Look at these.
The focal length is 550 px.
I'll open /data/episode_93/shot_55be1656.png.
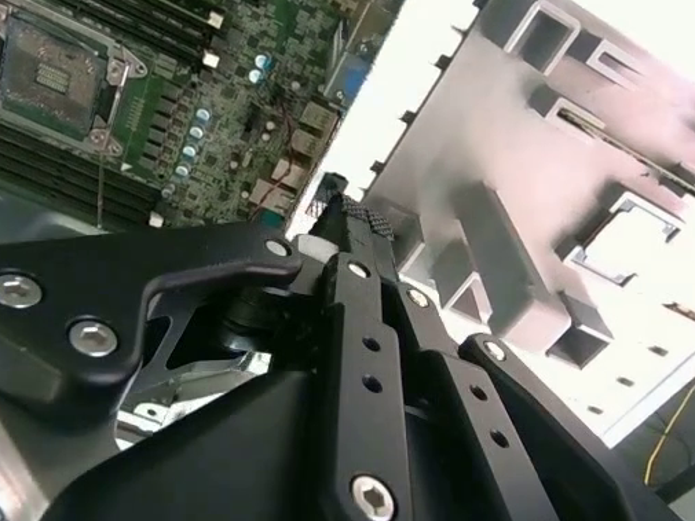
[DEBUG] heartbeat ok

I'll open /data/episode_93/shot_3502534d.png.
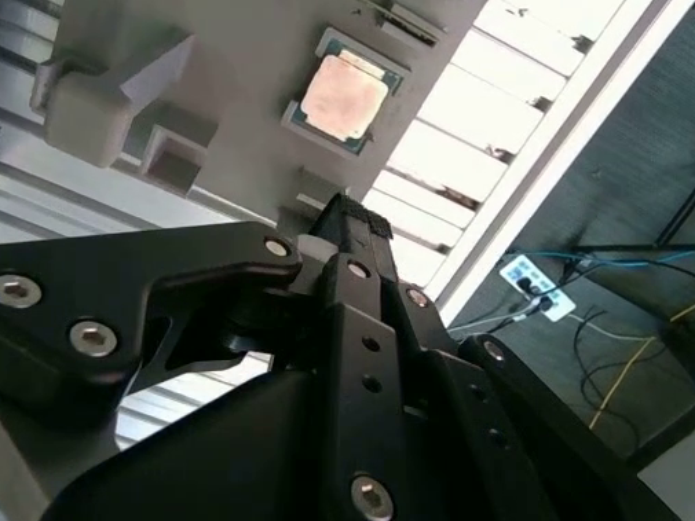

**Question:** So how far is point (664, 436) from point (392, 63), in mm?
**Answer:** Just about 1780 mm.

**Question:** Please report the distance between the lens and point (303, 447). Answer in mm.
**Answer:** 77 mm or so.

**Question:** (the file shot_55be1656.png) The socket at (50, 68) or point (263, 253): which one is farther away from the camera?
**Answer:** The socket at (50, 68).

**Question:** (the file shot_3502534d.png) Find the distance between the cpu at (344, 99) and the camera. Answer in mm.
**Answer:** Approximately 326 mm.

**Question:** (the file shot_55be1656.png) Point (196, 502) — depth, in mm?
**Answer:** Approximately 61 mm.

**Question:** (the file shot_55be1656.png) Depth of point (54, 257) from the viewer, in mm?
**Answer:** 80 mm from the camera.

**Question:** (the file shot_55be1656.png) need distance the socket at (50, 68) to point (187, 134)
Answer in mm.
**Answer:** They're about 89 mm apart.

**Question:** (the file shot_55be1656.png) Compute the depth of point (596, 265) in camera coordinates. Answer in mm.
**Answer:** Point (596, 265) sits about 397 mm away.

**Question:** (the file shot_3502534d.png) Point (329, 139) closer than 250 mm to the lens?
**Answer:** No.

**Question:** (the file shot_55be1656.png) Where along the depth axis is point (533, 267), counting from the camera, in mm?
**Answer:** Looks like 294 mm.

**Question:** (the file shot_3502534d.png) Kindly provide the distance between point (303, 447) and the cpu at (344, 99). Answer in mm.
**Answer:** roughly 277 mm

